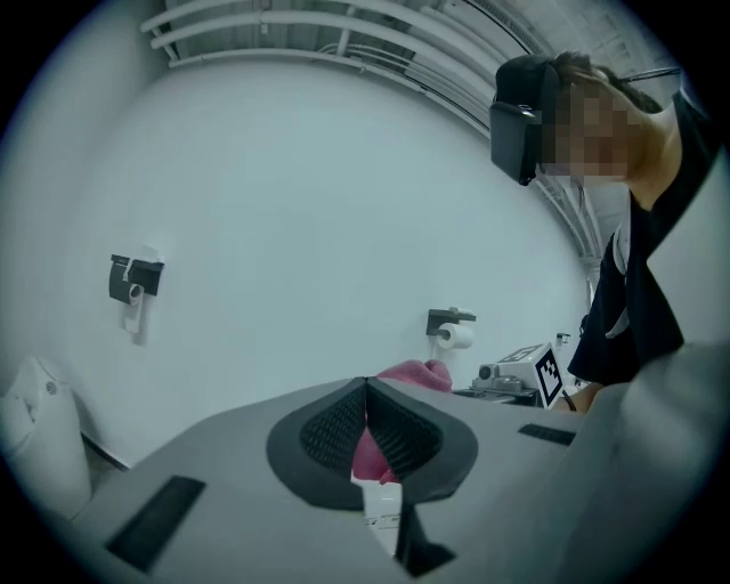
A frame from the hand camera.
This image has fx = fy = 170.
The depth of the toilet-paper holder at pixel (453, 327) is 51.7 centimetres.
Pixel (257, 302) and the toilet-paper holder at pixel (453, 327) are 60.5 centimetres apart.
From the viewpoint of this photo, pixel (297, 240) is 49.6 centimetres away.
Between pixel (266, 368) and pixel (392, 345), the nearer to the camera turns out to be pixel (266, 368).
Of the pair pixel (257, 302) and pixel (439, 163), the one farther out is pixel (439, 163).
